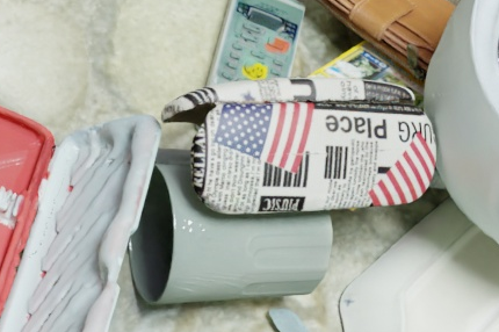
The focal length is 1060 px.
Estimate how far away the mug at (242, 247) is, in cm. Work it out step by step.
Opposite edges: (129, 242), (332, 242)
Actual size ≈ 12.6 cm
Apparent size = 332 - 129 = 203 px
Depth = focal length * actual size / apparent size = 1060 * 12.6 / 203 = 65.8 cm
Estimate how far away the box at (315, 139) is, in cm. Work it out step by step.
Opposite edges: (190, 151), (434, 138)
Actual size ≈ 14.4 cm
Apparent size = sqrt((434 - 190)^2 + (151 - 138)^2) = 244 px
Depth = focal length * actual size / apparent size = 1060 * 14.4 / 244 = 62.6 cm
